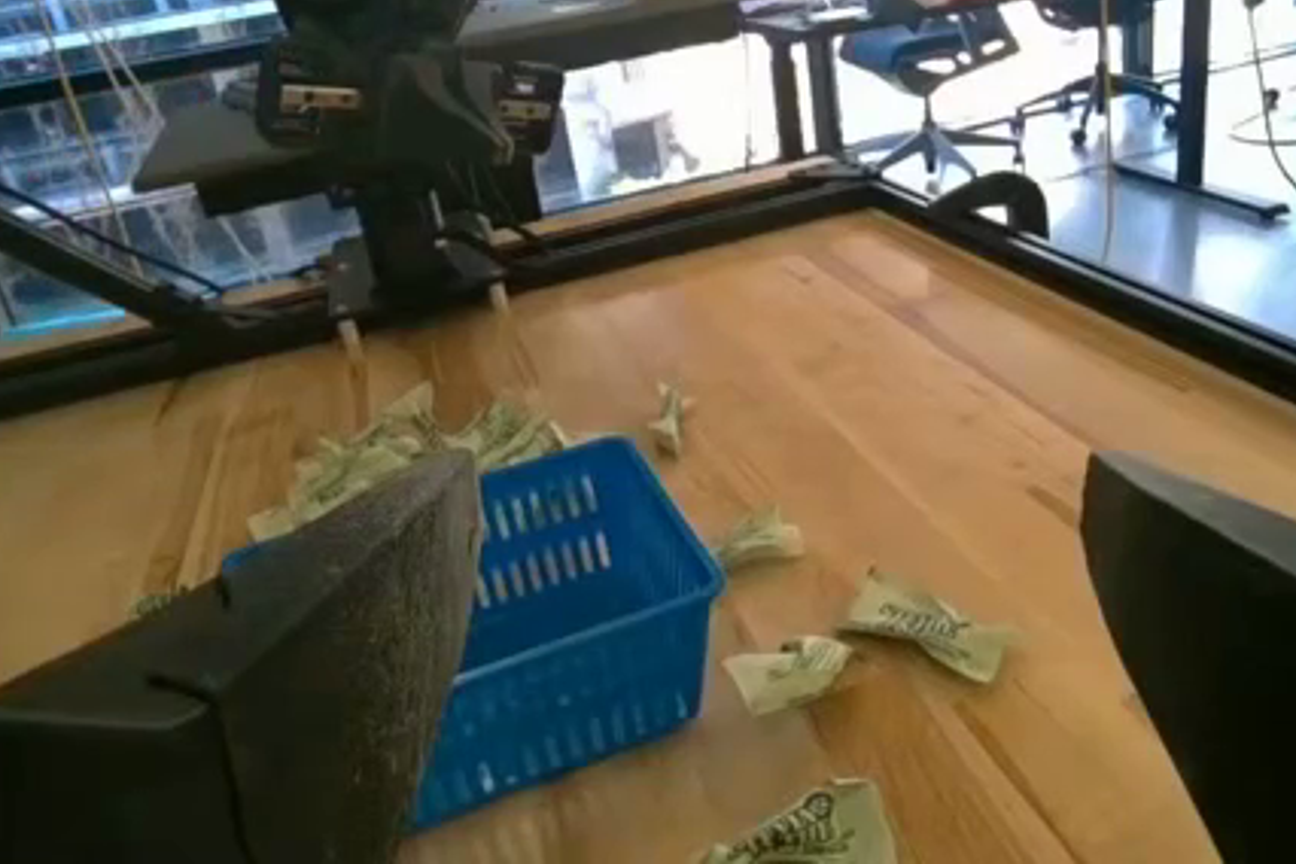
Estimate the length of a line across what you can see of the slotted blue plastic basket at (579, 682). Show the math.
Physical size ~ 12.6 cm
Opposite edges: (553, 775), (622, 439)
Size in the image = sqrt((622 - 553)**2 + (775 - 439)**2) = 343 px
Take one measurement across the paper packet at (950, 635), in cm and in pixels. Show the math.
Physical size ~ 5.6 cm
Opposite edges: (857, 597), (1001, 656)
Size in the image = sqrt((1001 - 857)**2 + (656 - 597)**2) = 156 px
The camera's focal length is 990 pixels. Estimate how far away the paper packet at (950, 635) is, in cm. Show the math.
Distance from the camera = focal length * physical size / size in the image = 990 * 5.6 / 156 = 35.5 cm
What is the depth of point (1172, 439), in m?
0.446
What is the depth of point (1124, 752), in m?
0.293
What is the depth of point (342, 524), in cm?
8.6
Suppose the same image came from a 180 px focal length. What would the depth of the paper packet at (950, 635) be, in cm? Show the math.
Distance from the camera = focal length * physical size / size in the image = 180 * 5.6 / 156 = 6.5 cm
